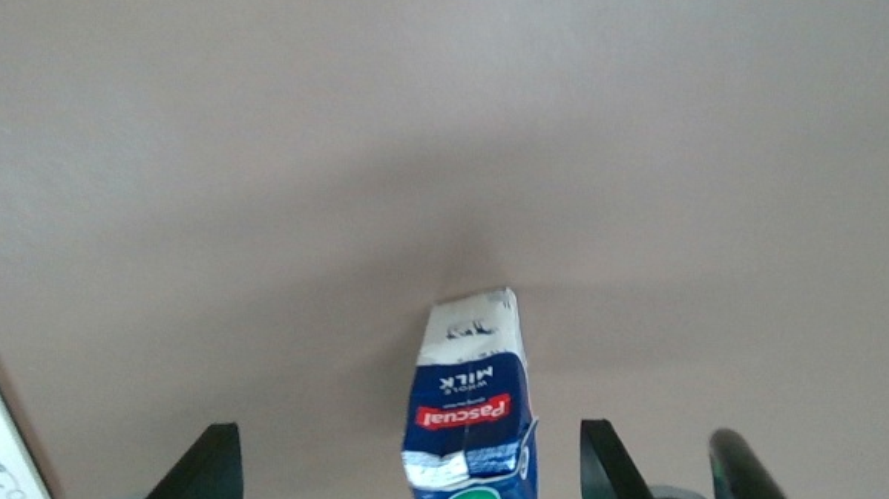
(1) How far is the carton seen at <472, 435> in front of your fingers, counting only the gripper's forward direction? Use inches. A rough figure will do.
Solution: 4 in.
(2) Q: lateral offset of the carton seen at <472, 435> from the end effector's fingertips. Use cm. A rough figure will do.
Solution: 2 cm to the right.
